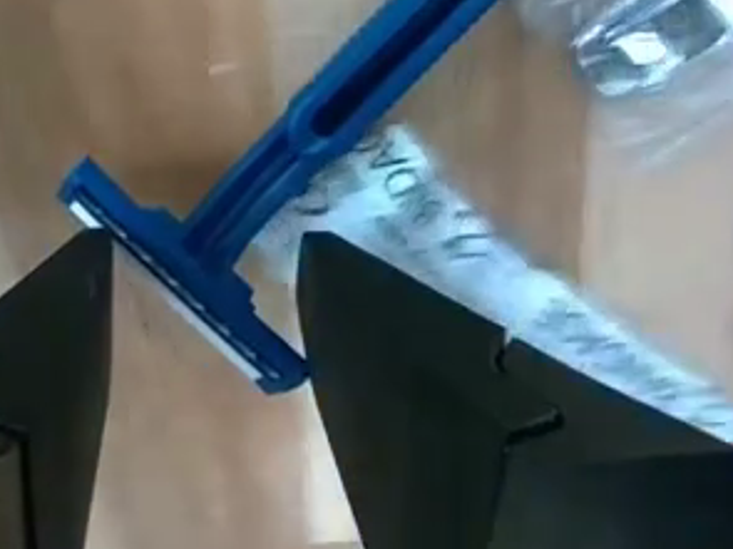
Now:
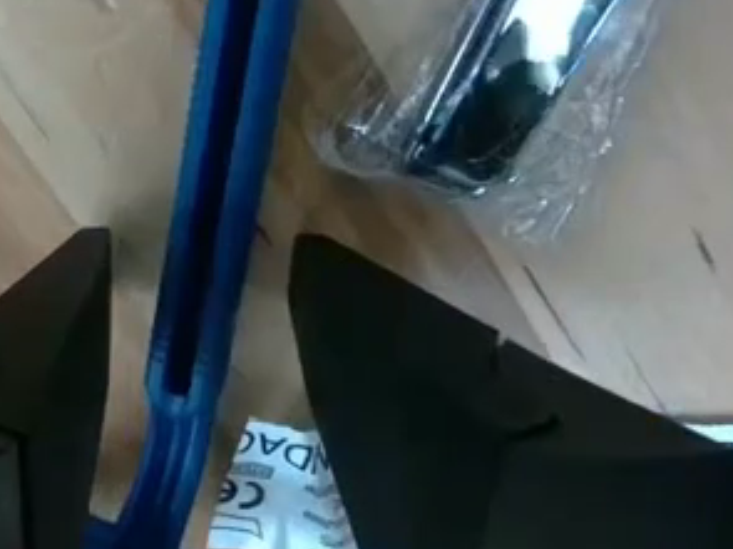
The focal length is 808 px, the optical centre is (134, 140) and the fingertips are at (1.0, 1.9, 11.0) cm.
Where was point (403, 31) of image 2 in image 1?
out of view
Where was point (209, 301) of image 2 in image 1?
[391, 77]
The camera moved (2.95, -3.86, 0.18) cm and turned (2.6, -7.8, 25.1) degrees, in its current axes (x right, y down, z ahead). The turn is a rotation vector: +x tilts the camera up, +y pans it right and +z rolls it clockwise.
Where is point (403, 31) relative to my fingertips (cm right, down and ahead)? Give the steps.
Match in image 1: out of view, so can't triangulate
Depth by eye ~ 9.3 cm
Right of the camera = (x - centre x) * depth / focal length = (403 - 134) * 9.3 / 808 = 3.1 cm
Down from the camera = (y - centre y) * depth / focal length = (31 - 140) * 9.3 / 808 = -1.3 cm
From the fingertips = (right, down, depth) - fingertips = (3.1, -1.3, 9.3) - (1.0, 1.9, 11.0) = (2.1, -3.2, -1.7) cm
If I closed now, would that point be between the fingertips? no
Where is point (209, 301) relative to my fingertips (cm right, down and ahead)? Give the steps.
Match in image 1: (391, 77)
Lens distortion: small
Corrected for the turn = (391, 77) rotated by (-2.6, 7.8, -25.1) degrees = (466, -22)
Disparity in y = -22 - 301 = -323 px
Pixels from centre = -22 - 140 = -162 px
Depth = (focal length * move down - pixels from centre * move ahead) / disparity = (808 * (-3.86) - (-162) * 0.18) / (-323) = (-3118.88 - (-29.16)) / (-323) = -3089.72 / (-323) = 9.6 cm
Right of the camera = (x - centre x) * depth / focal length = (209 - 134) * 9.6 / 808 = 0.9 cm
Down from the camera = (y - centre y) * depth / focal length = (301 - 140) * 9.6 / 808 = 1.9 cm
From the fingertips = (right, down, depth) - fingertips = (0.9, 1.9, 9.6) - (1.0, 1.9, 11.0) = (-0.1, 0.0, -1.4) cm
If I closed now, would that point be between the fingertips? yes
